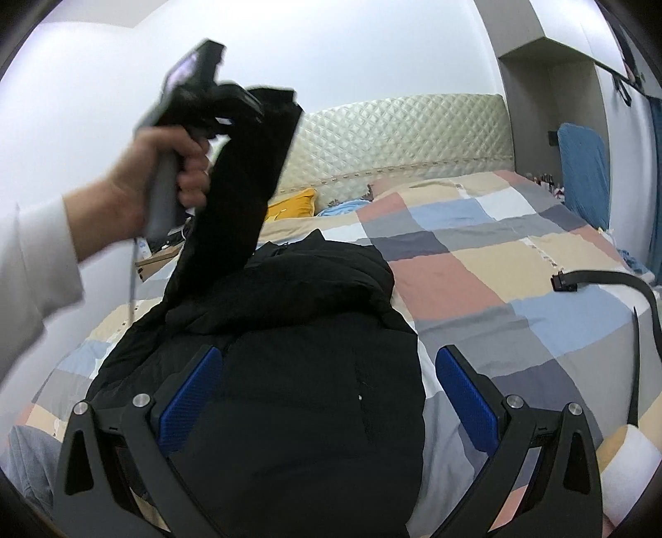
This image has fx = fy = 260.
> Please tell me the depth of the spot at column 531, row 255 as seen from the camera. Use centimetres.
47.8
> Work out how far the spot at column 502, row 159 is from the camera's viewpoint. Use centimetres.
96.5
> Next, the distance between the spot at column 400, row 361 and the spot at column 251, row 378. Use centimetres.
19.2
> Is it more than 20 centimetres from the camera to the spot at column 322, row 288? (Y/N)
Y
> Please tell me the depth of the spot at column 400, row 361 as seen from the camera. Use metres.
0.296
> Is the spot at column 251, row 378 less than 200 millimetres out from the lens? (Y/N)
N
